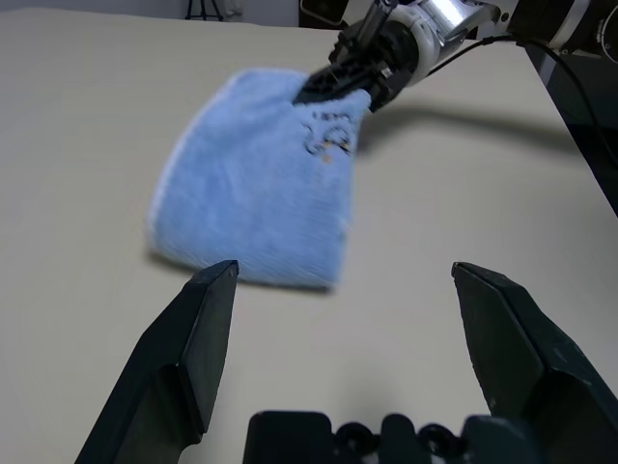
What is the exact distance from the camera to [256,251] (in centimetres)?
23.2

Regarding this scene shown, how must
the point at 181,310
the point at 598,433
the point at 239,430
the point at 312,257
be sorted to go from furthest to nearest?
the point at 312,257, the point at 239,430, the point at 181,310, the point at 598,433

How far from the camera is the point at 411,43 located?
1.024 feet

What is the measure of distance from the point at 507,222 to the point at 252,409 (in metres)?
0.224

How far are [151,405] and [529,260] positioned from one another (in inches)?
10.12

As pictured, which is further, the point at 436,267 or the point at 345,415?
the point at 436,267

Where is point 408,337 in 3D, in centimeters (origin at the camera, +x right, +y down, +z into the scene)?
(5.4, 5.6, 20.6)

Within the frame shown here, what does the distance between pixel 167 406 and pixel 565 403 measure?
0.076m

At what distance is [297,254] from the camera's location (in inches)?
9.11

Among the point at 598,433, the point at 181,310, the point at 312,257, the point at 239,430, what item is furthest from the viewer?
the point at 312,257

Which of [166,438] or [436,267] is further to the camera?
[436,267]

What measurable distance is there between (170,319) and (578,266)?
0.886 feet

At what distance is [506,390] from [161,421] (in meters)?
0.073

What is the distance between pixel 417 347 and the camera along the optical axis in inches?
7.95

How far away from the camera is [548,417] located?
0.075 meters

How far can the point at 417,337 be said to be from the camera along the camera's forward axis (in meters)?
0.206

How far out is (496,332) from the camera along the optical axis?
0.091 metres

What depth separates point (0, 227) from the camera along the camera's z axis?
0.838 ft

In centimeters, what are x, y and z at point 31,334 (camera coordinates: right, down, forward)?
(-14.4, 5.2, 19.6)

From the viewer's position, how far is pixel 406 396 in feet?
0.596

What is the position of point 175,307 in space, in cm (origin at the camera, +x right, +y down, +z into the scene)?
(-3.1, 1.7, 8.8)

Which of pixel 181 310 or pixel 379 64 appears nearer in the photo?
pixel 181 310

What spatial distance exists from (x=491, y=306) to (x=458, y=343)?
0.401 feet
